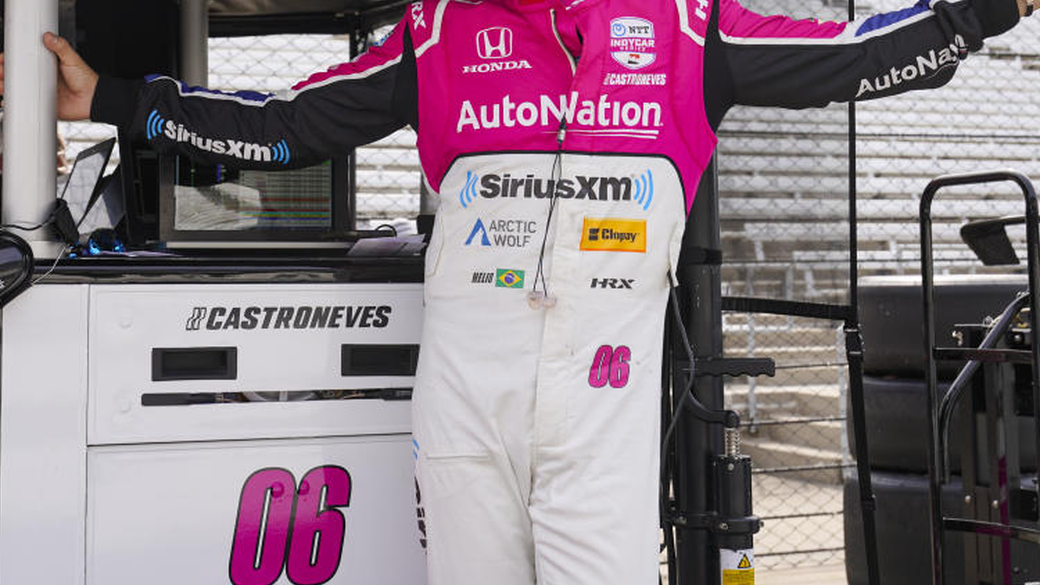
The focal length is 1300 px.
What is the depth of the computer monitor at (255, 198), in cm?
284.8
